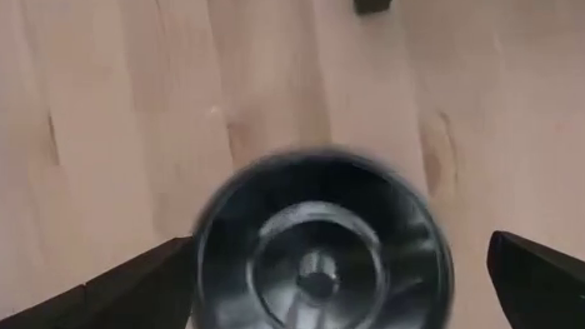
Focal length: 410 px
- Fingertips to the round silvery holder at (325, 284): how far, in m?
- The gap is 0.019 meters.
